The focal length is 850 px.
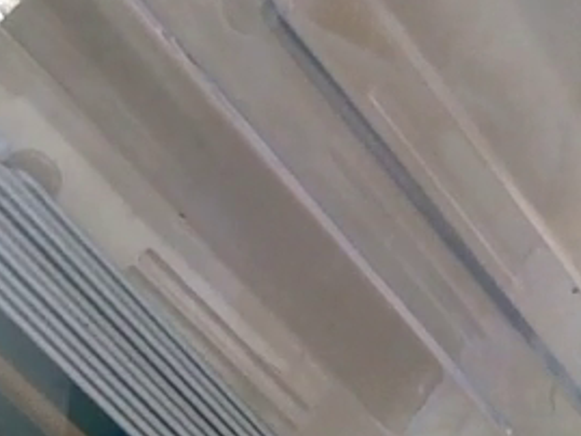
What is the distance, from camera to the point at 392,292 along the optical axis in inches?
5.85

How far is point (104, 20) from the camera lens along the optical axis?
122mm

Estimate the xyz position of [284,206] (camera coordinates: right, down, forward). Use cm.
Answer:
(-0.1, -0.2, 13.7)

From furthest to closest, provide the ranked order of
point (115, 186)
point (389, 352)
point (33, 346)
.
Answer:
point (389, 352), point (115, 186), point (33, 346)

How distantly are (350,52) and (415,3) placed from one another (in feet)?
0.058

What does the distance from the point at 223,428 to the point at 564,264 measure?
110mm

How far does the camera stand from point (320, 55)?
0.141 metres

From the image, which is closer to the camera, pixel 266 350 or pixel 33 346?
pixel 33 346

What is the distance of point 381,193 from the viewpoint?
14.8 centimetres

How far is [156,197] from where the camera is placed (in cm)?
12.6

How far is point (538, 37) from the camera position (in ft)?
0.550

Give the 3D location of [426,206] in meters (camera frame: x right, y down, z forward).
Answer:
(0.024, -0.002, 0.153)

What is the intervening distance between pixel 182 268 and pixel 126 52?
3.3cm

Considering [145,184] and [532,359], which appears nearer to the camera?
[145,184]

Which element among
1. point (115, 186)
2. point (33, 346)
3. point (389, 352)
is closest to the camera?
point (33, 346)

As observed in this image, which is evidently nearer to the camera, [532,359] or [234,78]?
[234,78]

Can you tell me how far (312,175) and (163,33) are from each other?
33 millimetres

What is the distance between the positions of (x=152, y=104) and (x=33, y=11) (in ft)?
0.069

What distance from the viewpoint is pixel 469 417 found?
15.8cm

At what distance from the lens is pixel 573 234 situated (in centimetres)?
17.2

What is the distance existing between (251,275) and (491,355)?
54mm

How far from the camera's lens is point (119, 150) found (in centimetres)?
12.3

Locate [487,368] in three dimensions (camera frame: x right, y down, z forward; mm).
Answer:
(37, 28, 160)
